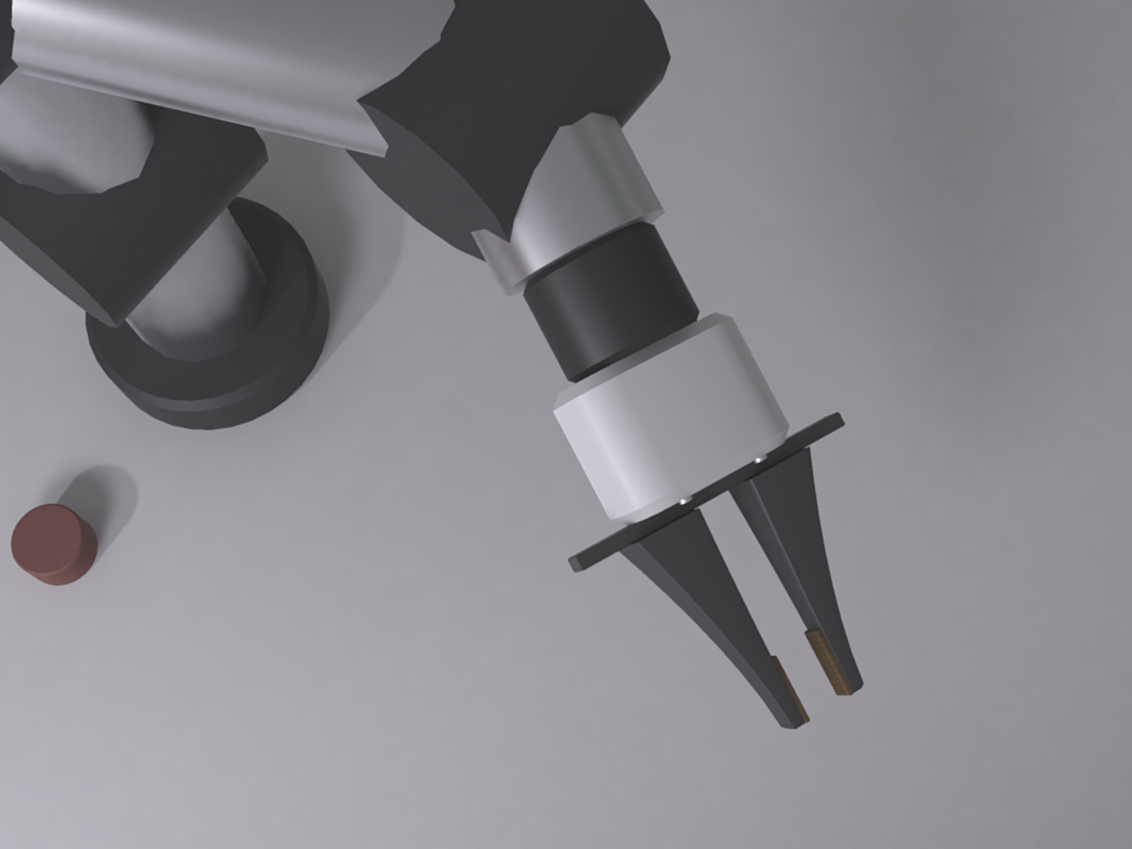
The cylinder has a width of 0.040 metres.
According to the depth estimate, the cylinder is 0.795 metres from the camera.
